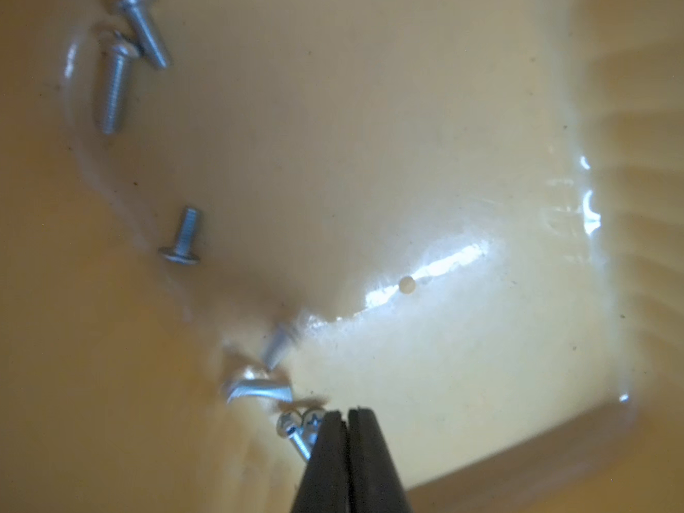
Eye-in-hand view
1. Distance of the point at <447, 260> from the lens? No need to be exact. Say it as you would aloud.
Twelve centimetres
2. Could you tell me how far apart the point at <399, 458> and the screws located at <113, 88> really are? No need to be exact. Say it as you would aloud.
Sixteen centimetres
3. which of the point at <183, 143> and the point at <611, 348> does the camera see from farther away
The point at <611, 348>
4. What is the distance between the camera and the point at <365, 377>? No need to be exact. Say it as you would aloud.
Thirteen centimetres
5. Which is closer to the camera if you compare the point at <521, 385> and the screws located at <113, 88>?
The screws located at <113, 88>
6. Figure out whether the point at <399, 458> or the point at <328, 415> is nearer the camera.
The point at <328, 415>
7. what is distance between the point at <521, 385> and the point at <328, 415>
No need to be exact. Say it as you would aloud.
Nine centimetres
